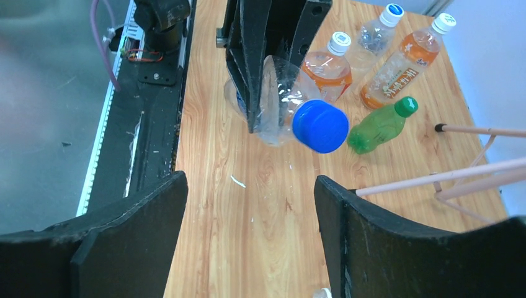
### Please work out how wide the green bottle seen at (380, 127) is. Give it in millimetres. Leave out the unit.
58

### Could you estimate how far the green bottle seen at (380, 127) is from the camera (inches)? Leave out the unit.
18

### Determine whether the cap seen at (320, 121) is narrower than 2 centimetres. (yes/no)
no

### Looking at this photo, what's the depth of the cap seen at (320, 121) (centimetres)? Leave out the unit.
15

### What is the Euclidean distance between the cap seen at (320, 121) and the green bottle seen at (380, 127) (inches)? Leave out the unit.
14

